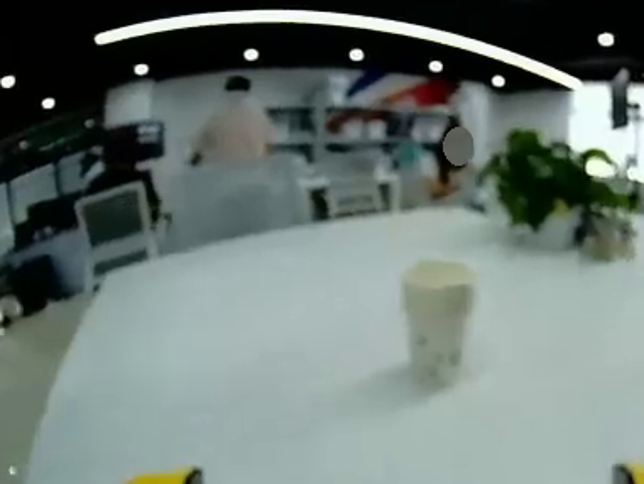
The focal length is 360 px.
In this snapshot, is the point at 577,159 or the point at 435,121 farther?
the point at 435,121

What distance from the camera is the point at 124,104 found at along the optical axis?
4.375 metres

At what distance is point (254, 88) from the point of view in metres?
5.049

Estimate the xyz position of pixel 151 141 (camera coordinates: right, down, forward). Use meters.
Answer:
(-1.480, -0.909, 2.764)

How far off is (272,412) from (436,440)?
0.159 m

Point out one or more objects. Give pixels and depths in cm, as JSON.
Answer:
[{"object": "pot", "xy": [551, 185], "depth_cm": 69.5}, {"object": "big white table", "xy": [328, 478], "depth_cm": 23.2}]

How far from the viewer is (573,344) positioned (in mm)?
359

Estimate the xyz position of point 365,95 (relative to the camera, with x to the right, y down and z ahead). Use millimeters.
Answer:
(607, -2433, 5585)

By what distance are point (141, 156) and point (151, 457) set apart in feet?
9.705

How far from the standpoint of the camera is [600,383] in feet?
0.903

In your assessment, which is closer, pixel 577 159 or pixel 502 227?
pixel 577 159

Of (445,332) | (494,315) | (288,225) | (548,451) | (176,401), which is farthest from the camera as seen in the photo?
(288,225)

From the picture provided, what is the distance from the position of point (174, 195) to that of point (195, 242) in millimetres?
170

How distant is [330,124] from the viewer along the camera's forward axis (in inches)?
214.54

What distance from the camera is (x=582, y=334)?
378mm

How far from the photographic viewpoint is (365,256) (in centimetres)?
80.5

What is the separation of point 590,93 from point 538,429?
6.250 m

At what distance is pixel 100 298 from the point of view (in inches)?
29.49
